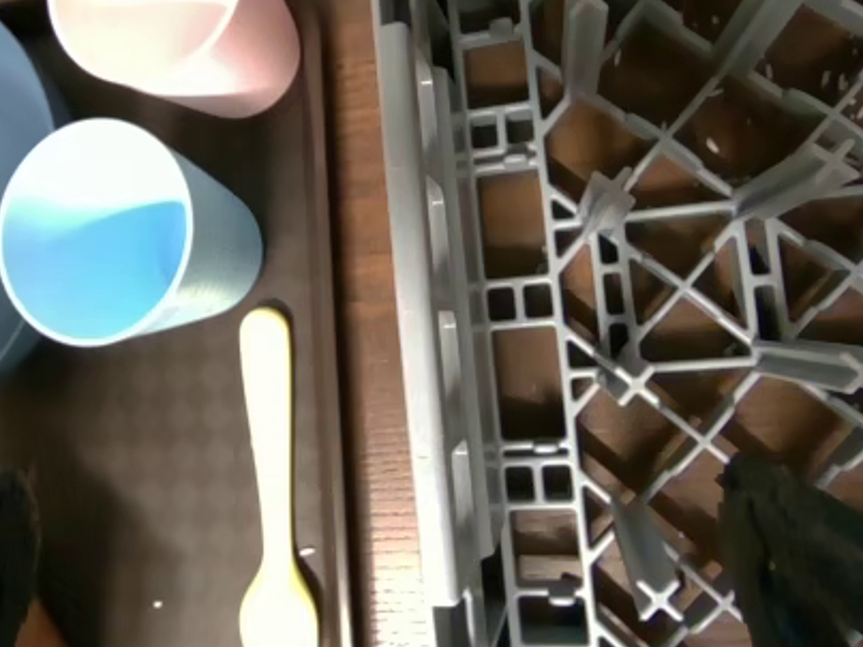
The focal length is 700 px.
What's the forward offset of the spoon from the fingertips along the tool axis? 5.0 inches
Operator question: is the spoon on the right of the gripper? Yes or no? no
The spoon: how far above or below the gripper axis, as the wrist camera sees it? down 7.1 inches
